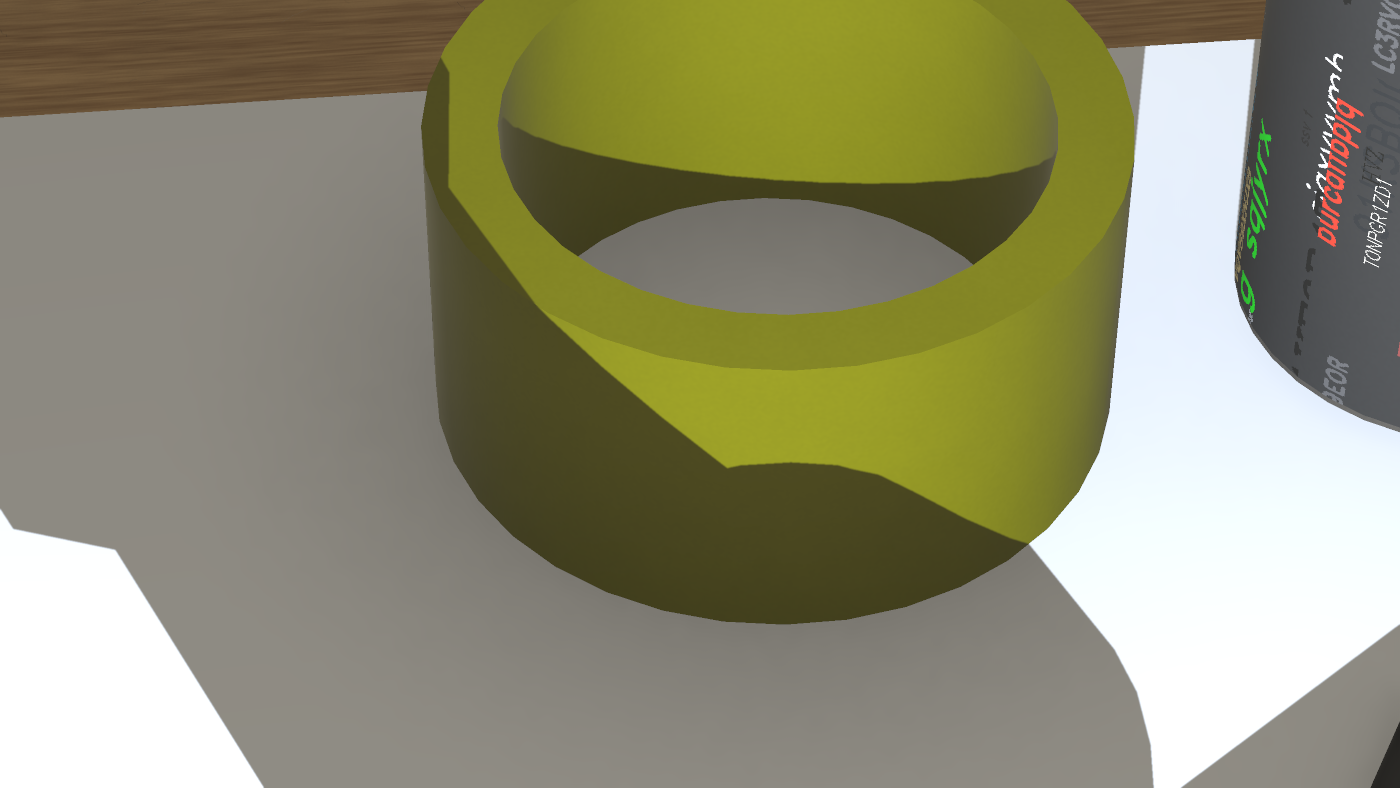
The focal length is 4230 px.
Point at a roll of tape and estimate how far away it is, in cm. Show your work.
Position in the image: (776, 409)
Endpoints: (432, 312), (1118, 312)
Apparent size = 1118 − 432 = 686 px
Real size ≈ 9.3 cm
Distance from the camera = focal length × real size ÷ apparent size = 4230 × 9.3 ÷ 686 = 57.3 cm
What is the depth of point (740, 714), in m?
0.561
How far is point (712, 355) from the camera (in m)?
0.541
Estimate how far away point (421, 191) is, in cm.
63.5
